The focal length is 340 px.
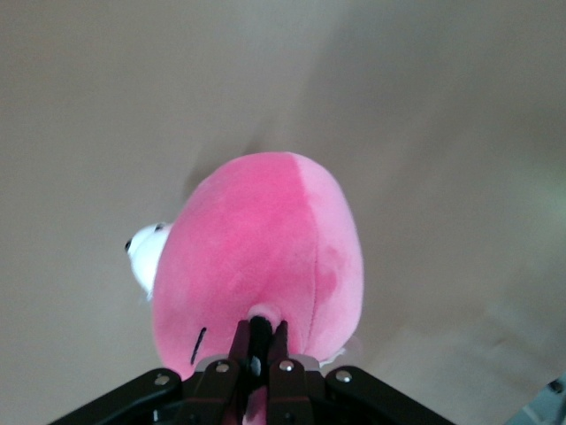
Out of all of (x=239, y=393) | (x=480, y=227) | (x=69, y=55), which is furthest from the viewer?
(x=480, y=227)

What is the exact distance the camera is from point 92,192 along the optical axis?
54.8 centimetres

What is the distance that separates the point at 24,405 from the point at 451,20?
1.050 meters

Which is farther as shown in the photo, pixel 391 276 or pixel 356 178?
pixel 391 276

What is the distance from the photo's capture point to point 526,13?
46.2cm

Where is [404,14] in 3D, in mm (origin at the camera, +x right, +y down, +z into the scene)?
(163, -271, 462)

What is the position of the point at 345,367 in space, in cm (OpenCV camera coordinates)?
(2.0, 5.1, 11.3)

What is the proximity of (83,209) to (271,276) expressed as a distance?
492mm

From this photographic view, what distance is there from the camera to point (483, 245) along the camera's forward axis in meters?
0.587

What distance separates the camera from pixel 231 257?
0.646ft

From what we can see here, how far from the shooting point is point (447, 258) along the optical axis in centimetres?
59.5

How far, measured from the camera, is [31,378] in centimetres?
68.5

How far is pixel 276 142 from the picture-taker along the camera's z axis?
522mm

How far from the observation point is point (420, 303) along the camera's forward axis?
628 millimetres

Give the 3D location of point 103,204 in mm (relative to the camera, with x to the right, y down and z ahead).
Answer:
(-296, -15, 555)

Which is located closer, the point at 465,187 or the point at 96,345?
the point at 465,187

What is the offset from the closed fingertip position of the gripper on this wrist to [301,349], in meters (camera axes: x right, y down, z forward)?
(0.019, 0.013, 0.019)

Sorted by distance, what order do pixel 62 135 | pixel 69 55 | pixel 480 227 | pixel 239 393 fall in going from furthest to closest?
pixel 480 227, pixel 62 135, pixel 69 55, pixel 239 393

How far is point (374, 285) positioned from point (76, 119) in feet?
1.818

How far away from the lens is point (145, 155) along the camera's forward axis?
1.730 ft

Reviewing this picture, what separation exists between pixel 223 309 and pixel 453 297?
1.851 ft

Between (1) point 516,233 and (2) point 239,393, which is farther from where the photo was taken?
(1) point 516,233

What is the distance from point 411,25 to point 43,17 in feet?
1.643

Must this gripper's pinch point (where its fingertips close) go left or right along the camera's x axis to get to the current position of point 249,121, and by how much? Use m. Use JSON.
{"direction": "left", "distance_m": 0.042}

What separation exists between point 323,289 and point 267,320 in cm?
4.3

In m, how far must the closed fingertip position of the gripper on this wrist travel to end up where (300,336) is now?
0.029

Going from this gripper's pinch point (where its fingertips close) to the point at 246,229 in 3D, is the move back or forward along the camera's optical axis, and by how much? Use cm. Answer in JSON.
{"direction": "forward", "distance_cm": 3.7}
